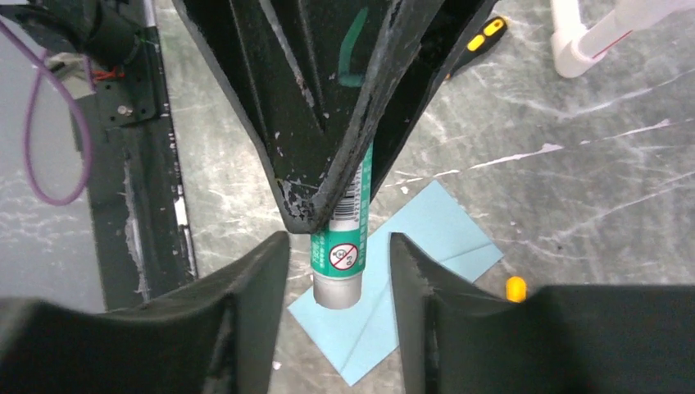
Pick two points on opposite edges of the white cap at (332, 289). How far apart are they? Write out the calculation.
Physical size ≈ 1.6 cm
Endpoints: (313, 289), (360, 290)
Size in pixels = √((360 − 313)² + (290 − 289)²) = 47 px
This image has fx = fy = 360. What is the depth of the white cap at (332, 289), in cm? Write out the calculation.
Depth = focal length × physical size / size in pixels = 360 × 1.6 / 47 = 12.3 cm
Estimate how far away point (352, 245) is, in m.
0.115
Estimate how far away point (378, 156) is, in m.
0.111
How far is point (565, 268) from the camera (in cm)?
37.8
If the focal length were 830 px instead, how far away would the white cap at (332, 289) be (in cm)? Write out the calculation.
Depth = focal length × physical size / size in pixels = 830 × 1.6 / 47 = 28.3 cm
